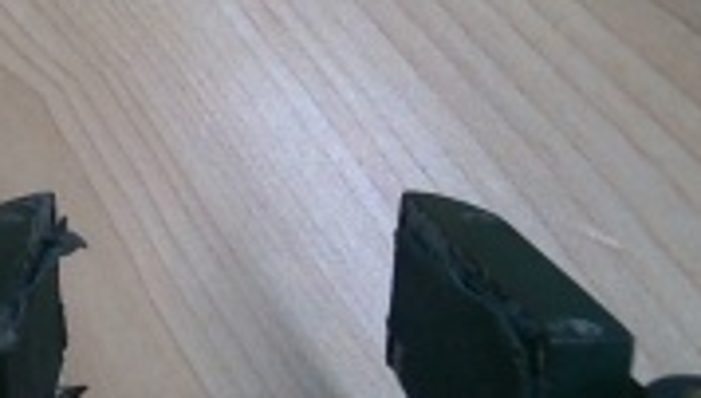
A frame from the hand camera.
how far away is the spot at (557, 317) from the camera in this shot
Answer in cm. Digits only.
8

Relative to the camera, is the spot at (147, 384) farther off than the spot at (439, 37)?
No.

Estimate the extra distance from the camera to the spot at (301, 238) compared with the spot at (458, 360). Answer in cm. Digits only.
7

